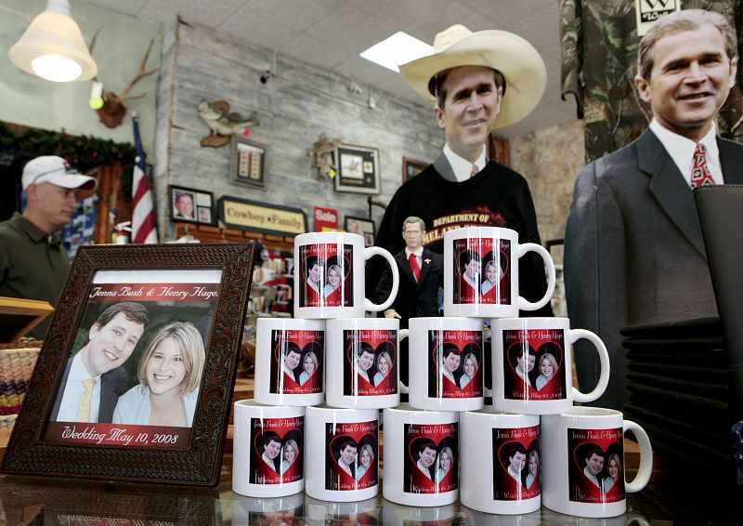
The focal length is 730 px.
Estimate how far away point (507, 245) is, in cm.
102.0
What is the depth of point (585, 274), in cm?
138.4
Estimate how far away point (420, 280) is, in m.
1.370
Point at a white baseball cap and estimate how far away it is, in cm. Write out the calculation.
Pixel: (55, 174)
Edges: (23, 167), (96, 182)
Apparent size = √((96 - 23)² + (182 - 167)²) = 75 px
Physical size ≈ 24.1 cm
Distance = focal length × physical size / apparent size = 730 × 24.1 / 75 = 234.6 cm
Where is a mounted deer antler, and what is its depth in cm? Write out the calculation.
Pixel: (120, 100)
Edges: (109, 126), (152, 38)
Apparent size = √((152 - 109)² + (126 - 38)²) = 98 px
Physical size ≈ 42.4 cm
Distance = focal length × physical size / apparent size = 730 × 42.4 / 98 = 315.8 cm
